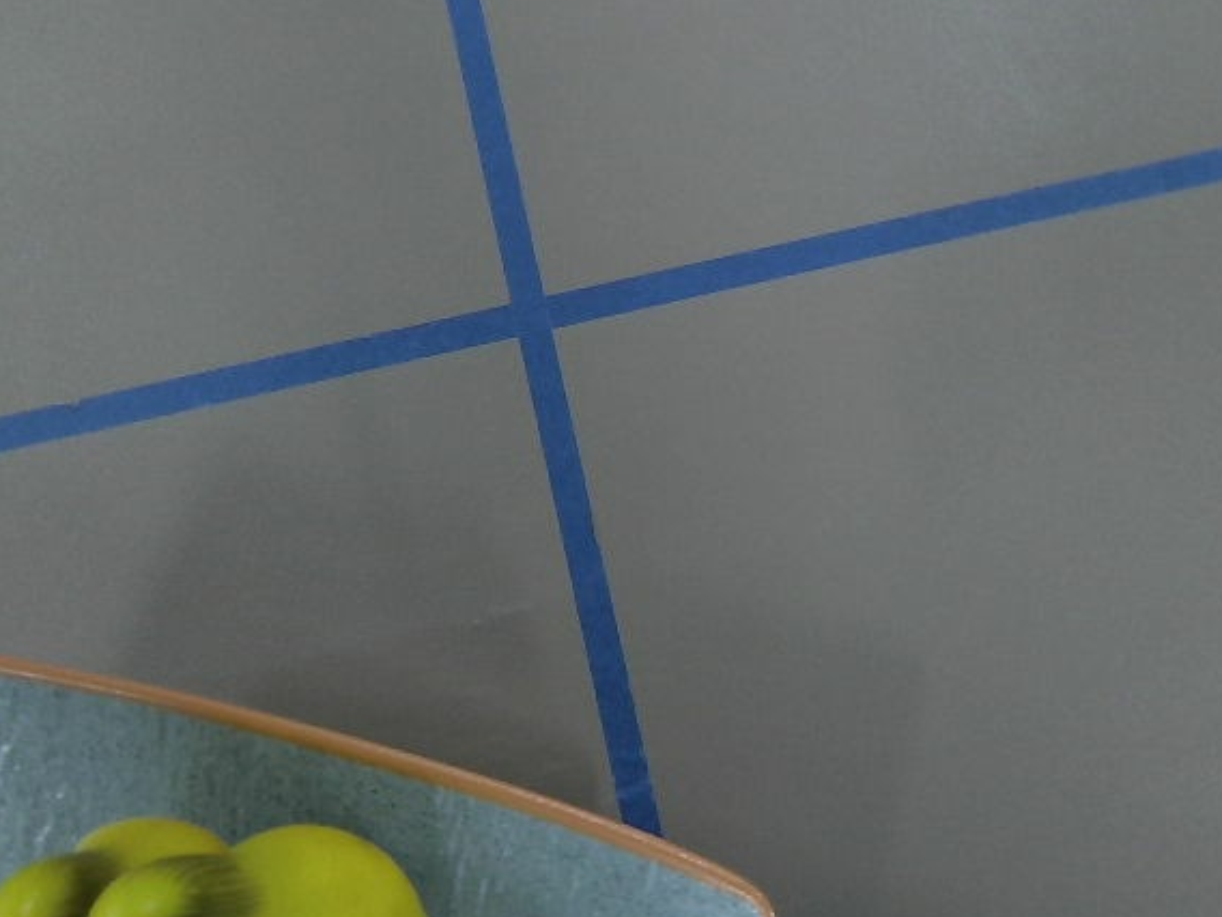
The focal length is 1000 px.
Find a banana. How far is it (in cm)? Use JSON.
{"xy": [300, 883], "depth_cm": 19.1}
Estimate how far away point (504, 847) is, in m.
0.226
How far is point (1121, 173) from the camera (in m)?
0.305
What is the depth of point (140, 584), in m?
0.286
